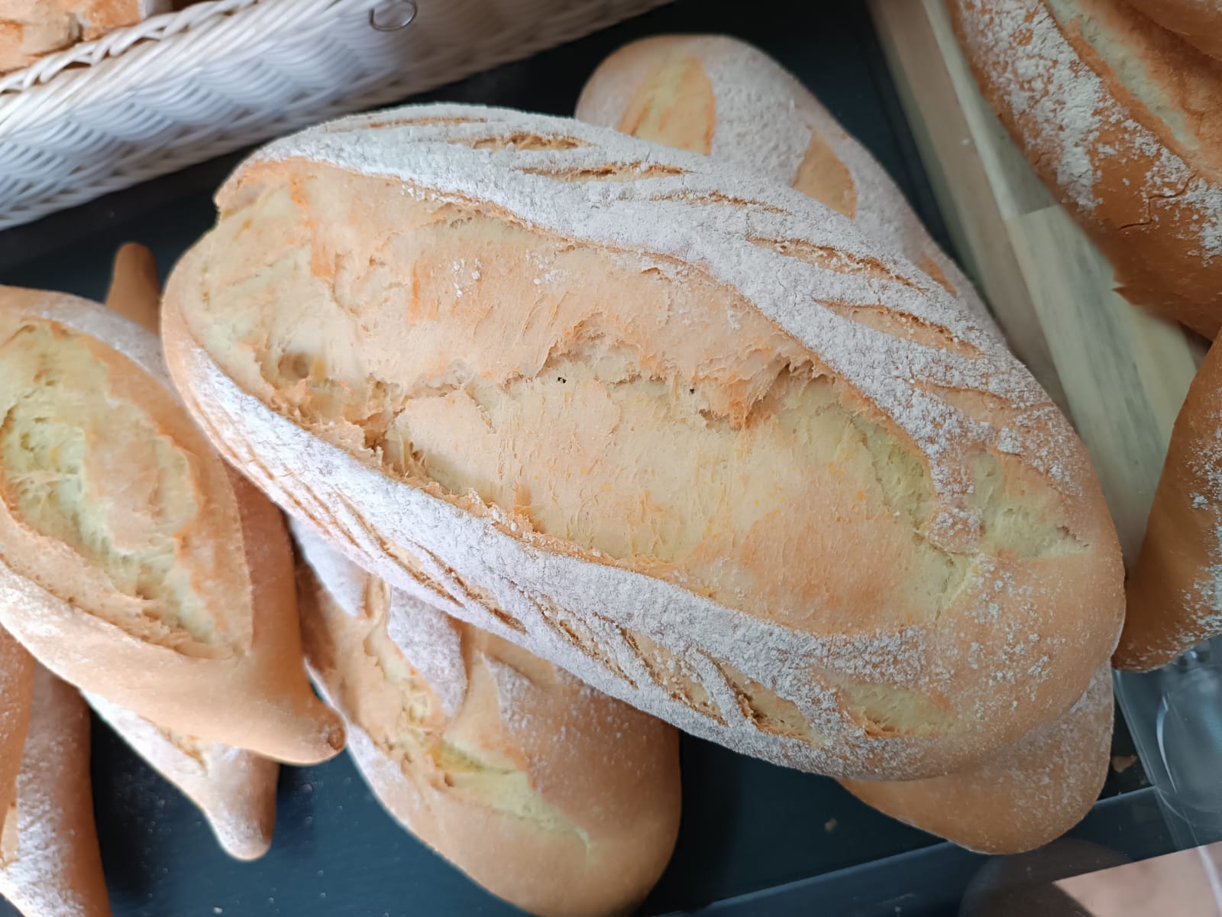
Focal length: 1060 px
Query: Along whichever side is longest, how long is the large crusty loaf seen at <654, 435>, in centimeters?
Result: 31.0 cm.
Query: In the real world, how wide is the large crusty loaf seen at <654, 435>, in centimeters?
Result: 16.4 cm.
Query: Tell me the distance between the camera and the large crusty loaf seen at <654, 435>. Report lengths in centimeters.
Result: 33.0 cm.
